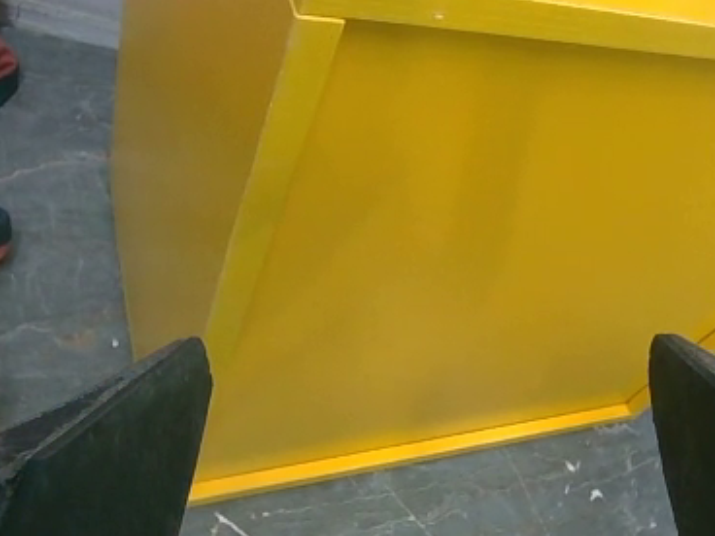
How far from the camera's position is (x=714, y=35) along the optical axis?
0.210 m

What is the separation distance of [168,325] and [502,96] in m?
0.196

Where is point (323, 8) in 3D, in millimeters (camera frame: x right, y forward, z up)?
(-7, 171, 58)

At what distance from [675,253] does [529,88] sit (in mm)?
173

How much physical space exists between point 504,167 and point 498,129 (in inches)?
0.84

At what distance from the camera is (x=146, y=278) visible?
40.5 cm

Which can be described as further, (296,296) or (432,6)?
(296,296)

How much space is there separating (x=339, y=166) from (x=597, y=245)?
0.470 feet

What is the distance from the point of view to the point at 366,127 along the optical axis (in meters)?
0.212

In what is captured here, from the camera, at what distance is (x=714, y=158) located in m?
0.279

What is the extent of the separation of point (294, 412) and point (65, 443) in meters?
0.285

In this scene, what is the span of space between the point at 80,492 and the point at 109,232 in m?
0.447

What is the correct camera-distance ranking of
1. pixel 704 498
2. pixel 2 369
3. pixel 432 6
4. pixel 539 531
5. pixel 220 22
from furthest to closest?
pixel 539 531 > pixel 2 369 > pixel 220 22 > pixel 432 6 > pixel 704 498

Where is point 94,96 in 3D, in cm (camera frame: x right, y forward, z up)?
(-19.6, 58.8, 12.9)

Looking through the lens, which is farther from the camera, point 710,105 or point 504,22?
point 710,105

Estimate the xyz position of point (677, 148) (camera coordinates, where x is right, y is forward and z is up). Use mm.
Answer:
(117, 266, 44)

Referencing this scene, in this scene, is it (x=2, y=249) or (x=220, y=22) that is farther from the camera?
(x=2, y=249)

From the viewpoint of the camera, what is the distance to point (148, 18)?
35.2 cm

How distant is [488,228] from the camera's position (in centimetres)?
28.0

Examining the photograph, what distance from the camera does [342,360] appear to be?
0.343 metres

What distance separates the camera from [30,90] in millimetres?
573

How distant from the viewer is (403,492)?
1.558ft

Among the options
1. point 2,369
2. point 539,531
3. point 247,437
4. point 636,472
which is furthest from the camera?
point 636,472
